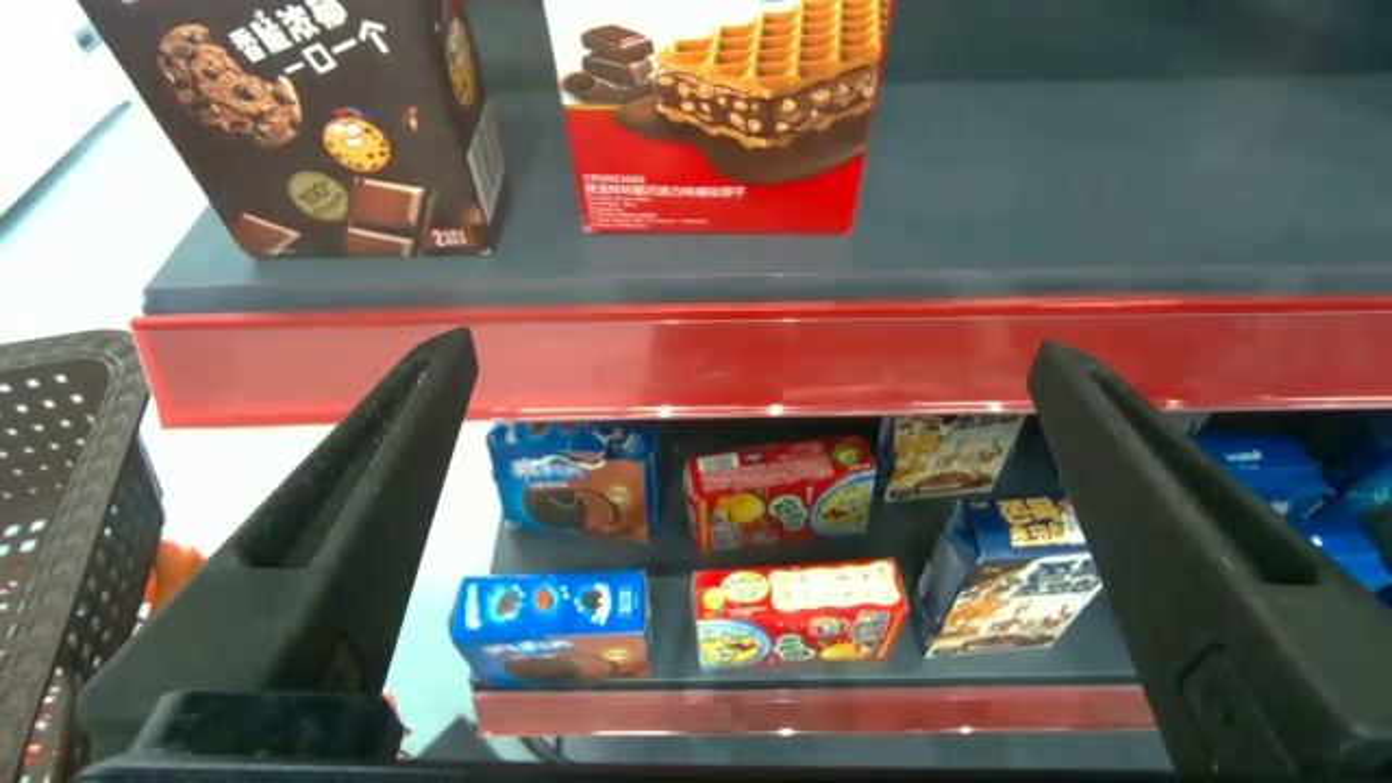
Given the red box @ [790, 612] and the red shelf-edge rail @ [1214, 355], return the one closer to the camera. Tell me briefly.

Should be the red shelf-edge rail.

Give the true size of the red box @ [790, 612] along its longest axis. [m] Tell me briefly.

Probably 0.141 m.

